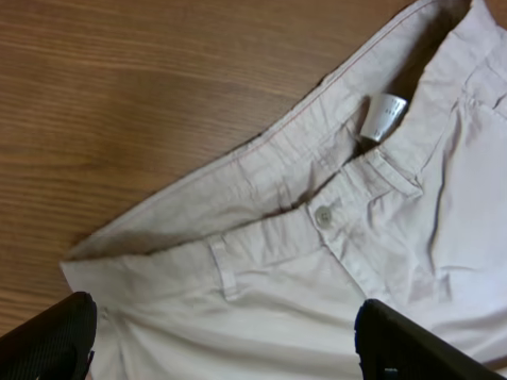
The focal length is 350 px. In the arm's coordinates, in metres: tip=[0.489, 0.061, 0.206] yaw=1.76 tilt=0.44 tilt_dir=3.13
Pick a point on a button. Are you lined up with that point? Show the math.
Button: at (323, 213)
Going straight down, the gripper lands at: (205, 221)
Gap right in the picture ≈ 0.105 m
Gap up in the picture ≈ 0.007 m
Picture right, in the arm's axes = (cos(yaw), sin(yaw)) = (cos(1.76), sin(1.76)) = (-0.188, 0.982)
Picture up, in the arm's axes = (-sin(yaw), cos(yaw)) = (-0.982, -0.188)
Move = gap right × picture right + gap up × picture up = 0.105 × (-0.188, 0.982) + 0.007 × (-0.982, -0.188) = (-0.027, 0.102) m
New position = tip + move = (0.489, 0.061) + (-0.027, 0.102) = (0.462, 0.163) m
Length of the move = √((-0.027)² + 0.102²) = 0.106 m
Lined up (within 0.02 m)? 0.106 ≥ 0.02, so no
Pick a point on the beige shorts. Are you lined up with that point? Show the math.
Beige shorts: at (304, 229)
Going straight down, the gripper lands at: (205, 221)
Gap right in the picture ≈ 0.089 m
Gap up in the picture ≈ -0.008 m
Picture right, in the arm's axes = (cos(yaw), sin(yaw)) = (cos(1.76), sin(1.76)) = (-0.188, 0.982)
Picture up, in the arm's axes = (-sin(yaw), cos(yaw)) = (-0.982, -0.188)
Move = gap right × picture right + gap up × picture up = 0.089 × (-0.188, 0.982) + (-0.008) × (-0.982, -0.188) = (-0.009, 0.089) m
New position = tip + move = (0.489, 0.061) + (-0.009, 0.089) = (0.480, 0.150) m
Length of the move = √((-0.009)² + 0.089²) = 0.089 m
Lined up (within 0.02 m)? 0.089 ≥ 0.02, so no
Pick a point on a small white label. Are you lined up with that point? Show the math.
Small white label: at (387, 104)
Going straight down, the gripper lands at: (205, 221)
Gap right in the picture ≈ 0.158 m
Gap up in the picture ≈ 0.103 m
Picture right, in the arm's axes = (cos(yaw), sin(yaw)) = (cos(1.76), sin(1.76)) = (-0.188, 0.982)
Picture up, in the arm's axes = (-sin(yaw), cos(yaw)) = (-0.982, -0.188)
Move = gap right × picture right + gap up × picture up = 0.158 × (-0.188, 0.982) + 0.103 × (-0.982, -0.188) = (-0.131, 0.136) m
New position = tip + move = (0.489, 0.061) + (-0.131, 0.136) = (0.358, 0.197) m
Length of the move = √((-0.131)² + 0.136²) = 0.189 m
Lined up (within 0.02 m)? 0.189 ≥ 0.02, so no
